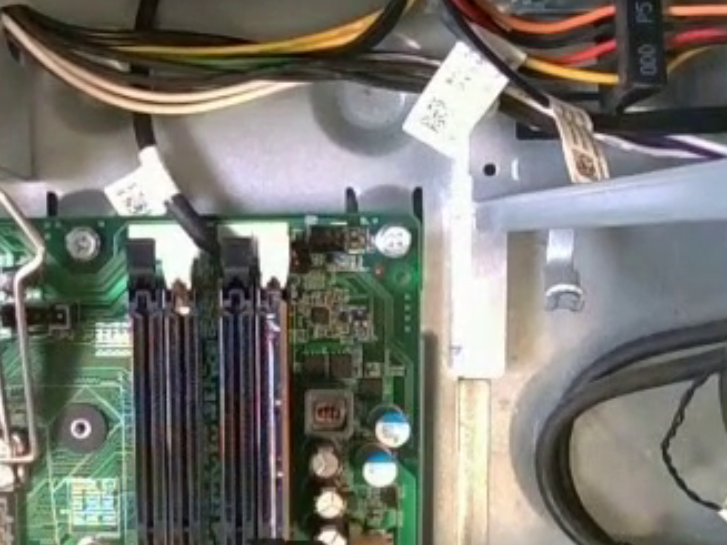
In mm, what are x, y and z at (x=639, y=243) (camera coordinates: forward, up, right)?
(232, 7, 67)

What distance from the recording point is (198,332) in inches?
7.80

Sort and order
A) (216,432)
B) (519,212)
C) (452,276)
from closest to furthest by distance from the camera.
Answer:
(519,212) < (216,432) < (452,276)

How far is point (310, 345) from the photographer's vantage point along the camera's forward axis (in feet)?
0.677

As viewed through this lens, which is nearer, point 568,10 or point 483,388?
point 568,10

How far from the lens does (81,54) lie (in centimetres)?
18.9

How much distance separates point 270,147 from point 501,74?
2.37 inches

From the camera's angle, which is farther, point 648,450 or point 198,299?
point 648,450

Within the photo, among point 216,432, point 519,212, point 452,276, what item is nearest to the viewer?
point 519,212

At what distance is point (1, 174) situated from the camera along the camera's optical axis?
184 mm

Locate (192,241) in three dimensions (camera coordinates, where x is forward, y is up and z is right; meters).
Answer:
(0.187, 0.007, -0.037)

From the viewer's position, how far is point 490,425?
22.9cm

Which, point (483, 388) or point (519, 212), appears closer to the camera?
point (519, 212)

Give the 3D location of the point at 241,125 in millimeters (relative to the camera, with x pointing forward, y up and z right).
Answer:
(213, 35, -30)

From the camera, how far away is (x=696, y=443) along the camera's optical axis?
238 millimetres

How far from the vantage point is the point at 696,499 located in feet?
0.750

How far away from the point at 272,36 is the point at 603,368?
11.5 centimetres

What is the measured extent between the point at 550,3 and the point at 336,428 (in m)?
0.105

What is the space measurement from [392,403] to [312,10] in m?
0.096

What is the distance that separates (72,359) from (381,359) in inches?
2.87

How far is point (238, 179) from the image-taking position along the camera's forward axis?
0.213 m

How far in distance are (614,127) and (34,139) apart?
0.431 feet

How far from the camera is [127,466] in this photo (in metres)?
0.202
